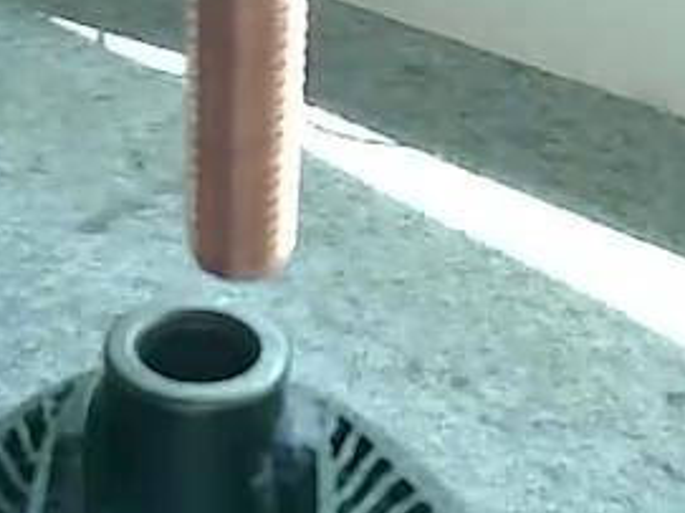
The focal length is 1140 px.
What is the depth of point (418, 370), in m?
0.331
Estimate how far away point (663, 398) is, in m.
0.326
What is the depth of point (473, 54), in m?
0.521
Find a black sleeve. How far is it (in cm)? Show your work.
Position in the image: (193, 456)
Edges: (85, 472), (273, 492)
Apparent size = sqrt((273 - 85)^2 + (492 - 472)^2) = 189 px
Physical size ≈ 1.9 cm
Depth = focal length * physical size / apparent size = 1140 * 1.9 / 189 = 11.5 cm
